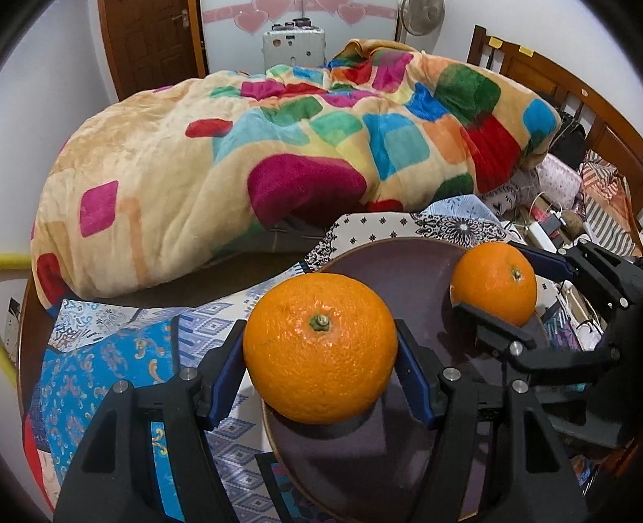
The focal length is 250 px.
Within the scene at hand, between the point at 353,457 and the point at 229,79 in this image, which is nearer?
the point at 353,457

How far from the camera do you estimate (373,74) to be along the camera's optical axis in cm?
61.3

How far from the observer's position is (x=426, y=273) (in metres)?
0.167

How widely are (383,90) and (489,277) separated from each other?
667 mm

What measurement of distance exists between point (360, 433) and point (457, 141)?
473 mm

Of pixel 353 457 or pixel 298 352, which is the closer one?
pixel 298 352

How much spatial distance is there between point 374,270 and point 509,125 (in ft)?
1.542

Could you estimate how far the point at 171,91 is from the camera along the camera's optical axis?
0.500 metres

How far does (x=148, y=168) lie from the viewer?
11.54 inches

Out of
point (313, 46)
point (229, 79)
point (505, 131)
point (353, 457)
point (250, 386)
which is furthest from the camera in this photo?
point (313, 46)

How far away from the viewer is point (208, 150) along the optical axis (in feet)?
1.068

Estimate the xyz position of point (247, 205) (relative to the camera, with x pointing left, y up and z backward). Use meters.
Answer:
(0.086, 0.065, -0.279)

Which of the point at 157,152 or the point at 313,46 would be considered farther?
the point at 313,46

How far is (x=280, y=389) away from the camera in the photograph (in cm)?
7.8

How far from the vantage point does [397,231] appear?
0.773 feet

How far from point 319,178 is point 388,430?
25.6 centimetres

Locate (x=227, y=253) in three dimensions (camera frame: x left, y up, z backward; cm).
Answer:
(12.1, 1.0, -30.8)

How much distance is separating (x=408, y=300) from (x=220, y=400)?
13.1cm

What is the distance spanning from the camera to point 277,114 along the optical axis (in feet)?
1.405

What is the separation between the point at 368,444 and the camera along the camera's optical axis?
0.362 feet

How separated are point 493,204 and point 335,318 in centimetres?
56.4

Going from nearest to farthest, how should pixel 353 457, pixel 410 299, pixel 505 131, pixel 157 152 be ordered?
pixel 353 457
pixel 410 299
pixel 157 152
pixel 505 131

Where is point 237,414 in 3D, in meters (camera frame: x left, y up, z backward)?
(0.050, -0.091, -0.123)
